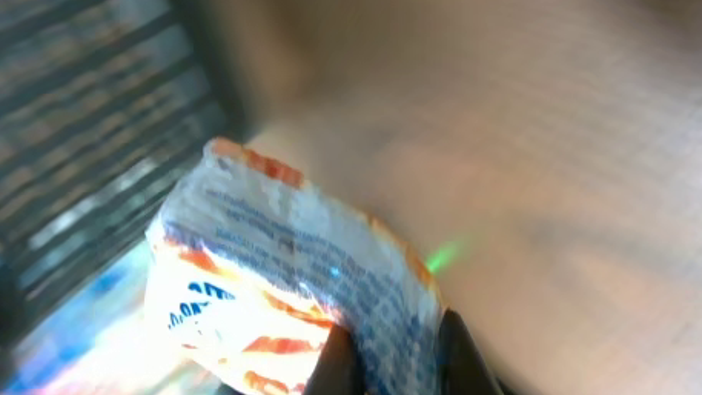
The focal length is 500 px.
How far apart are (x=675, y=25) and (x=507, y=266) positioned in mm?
156

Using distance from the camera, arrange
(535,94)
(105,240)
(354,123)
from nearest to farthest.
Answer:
(535,94), (354,123), (105,240)

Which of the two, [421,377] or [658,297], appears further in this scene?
[658,297]

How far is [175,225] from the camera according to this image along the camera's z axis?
0.099m

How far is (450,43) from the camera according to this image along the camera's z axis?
0.179m

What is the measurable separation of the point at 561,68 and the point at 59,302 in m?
0.424

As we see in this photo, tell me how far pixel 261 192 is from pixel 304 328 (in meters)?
0.027

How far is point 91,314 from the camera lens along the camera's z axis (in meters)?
0.941

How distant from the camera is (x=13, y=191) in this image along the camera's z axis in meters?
0.347

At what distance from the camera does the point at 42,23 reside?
0.306 meters

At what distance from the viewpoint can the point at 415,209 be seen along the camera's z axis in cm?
29.8

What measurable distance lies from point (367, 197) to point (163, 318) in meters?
0.243

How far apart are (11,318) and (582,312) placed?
40.1 centimetres

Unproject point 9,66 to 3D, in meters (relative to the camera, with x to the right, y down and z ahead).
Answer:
(-0.204, -0.079, 0.307)

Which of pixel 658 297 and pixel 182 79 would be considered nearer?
pixel 658 297

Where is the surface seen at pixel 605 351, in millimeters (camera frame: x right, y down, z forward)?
(113, 68, 216)

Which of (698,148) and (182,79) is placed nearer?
(698,148)

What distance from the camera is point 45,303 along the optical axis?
41.2cm

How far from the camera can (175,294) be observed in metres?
0.109

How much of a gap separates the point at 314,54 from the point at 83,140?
0.189 m

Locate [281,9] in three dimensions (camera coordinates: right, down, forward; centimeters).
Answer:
(-3.9, -10.8, 28.3)

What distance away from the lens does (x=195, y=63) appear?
1.295 ft

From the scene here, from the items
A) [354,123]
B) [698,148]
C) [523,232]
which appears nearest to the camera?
[698,148]
